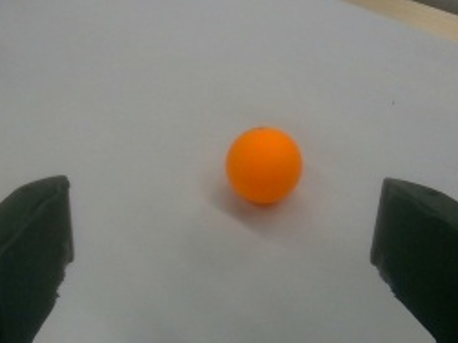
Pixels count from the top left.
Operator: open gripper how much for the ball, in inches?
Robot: The span of the ball from edge to edge is 1.5 inches.
